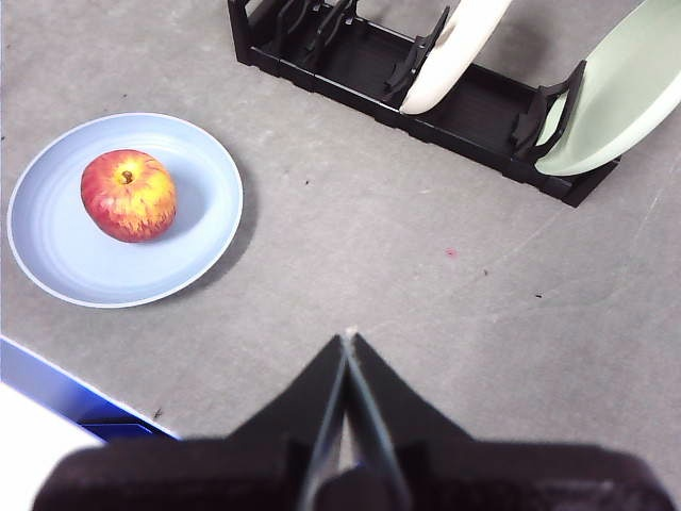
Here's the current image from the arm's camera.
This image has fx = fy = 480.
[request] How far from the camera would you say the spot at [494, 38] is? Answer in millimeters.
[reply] about 592 millimeters
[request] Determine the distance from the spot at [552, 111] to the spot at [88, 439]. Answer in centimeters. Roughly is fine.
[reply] about 53 centimeters
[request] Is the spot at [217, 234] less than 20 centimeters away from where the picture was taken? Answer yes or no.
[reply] no
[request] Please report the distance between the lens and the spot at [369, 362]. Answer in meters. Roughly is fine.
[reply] about 0.11 meters
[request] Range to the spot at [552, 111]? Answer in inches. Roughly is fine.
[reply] about 20 inches
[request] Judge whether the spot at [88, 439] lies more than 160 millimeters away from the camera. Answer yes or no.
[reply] yes
